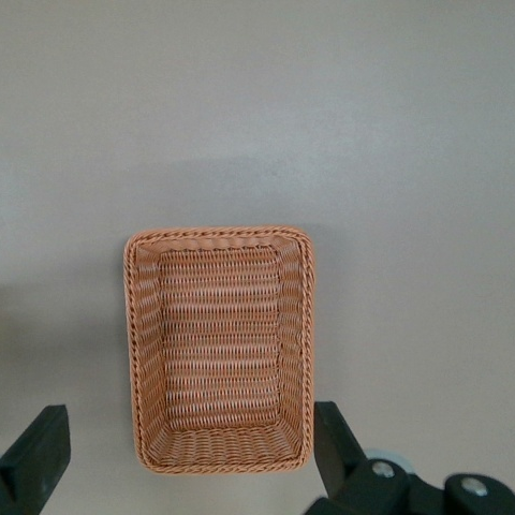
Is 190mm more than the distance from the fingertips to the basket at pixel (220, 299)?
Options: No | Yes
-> No
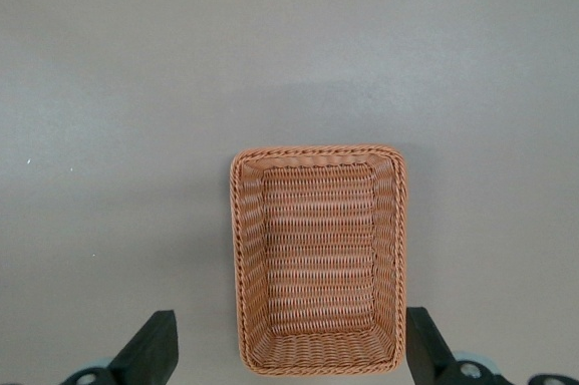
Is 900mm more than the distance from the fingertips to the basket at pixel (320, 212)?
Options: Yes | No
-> Yes
